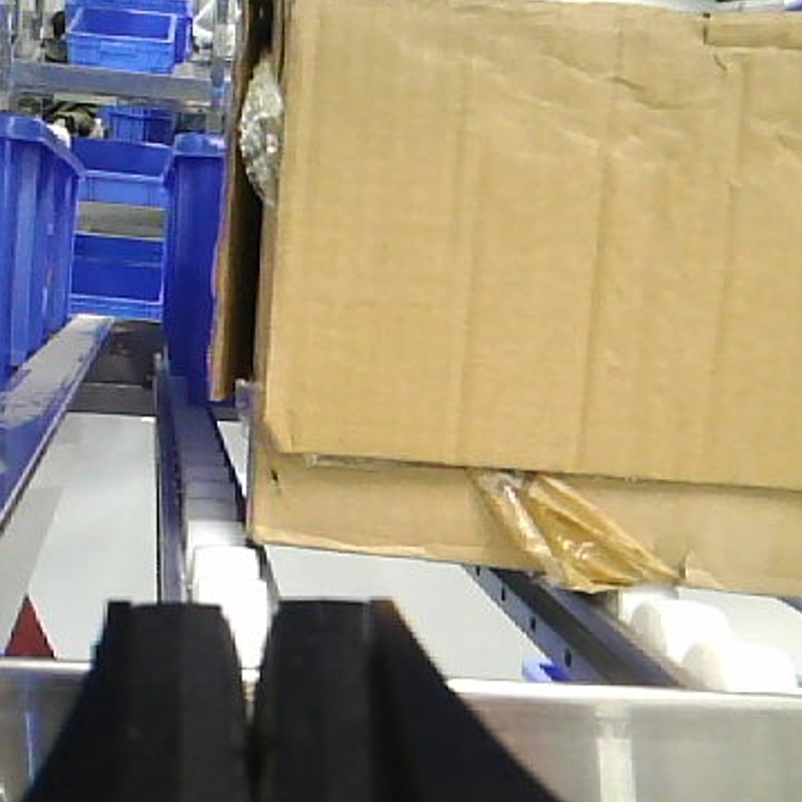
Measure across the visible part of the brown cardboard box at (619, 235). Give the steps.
Real size ≈ 18.8 cm
Opposite edges: (605, 580), (629, 7)
Size in the image = √((629 - 605)² + (580 - 7)²) = 574 px
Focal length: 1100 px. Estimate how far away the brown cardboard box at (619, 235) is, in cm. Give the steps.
Distance = focal length · real size / size in the image = 1100 · 18.8 / 574 = 36.0 cm
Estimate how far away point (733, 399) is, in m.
0.365
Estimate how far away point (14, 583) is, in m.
0.453
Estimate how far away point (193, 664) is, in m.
0.098
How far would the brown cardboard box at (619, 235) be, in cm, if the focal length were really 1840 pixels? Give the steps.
Distance = focal length · real size / size in the image = 1840 · 18.8 / 574 = 60.3 cm
